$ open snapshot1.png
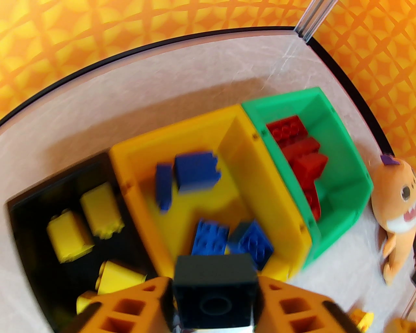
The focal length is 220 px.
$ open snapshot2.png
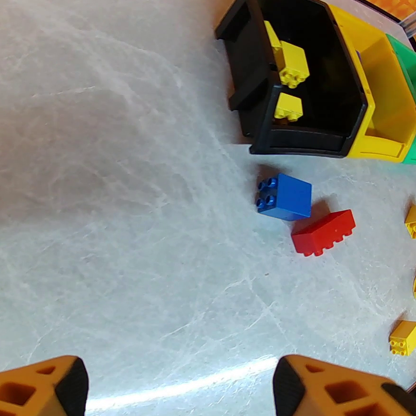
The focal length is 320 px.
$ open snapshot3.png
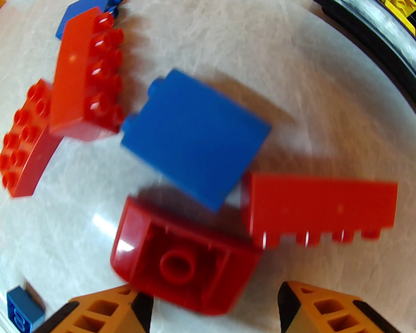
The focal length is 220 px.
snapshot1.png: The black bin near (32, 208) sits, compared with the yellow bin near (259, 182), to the left in the photo.
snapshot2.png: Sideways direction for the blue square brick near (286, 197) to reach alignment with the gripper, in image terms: left.
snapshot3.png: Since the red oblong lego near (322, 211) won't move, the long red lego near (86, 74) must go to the right in the image to meet it.
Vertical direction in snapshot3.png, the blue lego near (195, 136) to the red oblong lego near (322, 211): down.
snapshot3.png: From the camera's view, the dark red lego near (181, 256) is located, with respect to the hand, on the left.
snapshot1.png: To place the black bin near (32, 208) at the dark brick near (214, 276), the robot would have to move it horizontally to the right in the image.
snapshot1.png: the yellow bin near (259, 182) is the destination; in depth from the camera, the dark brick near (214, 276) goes farther
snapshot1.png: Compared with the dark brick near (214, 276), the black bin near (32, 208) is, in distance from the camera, farther.
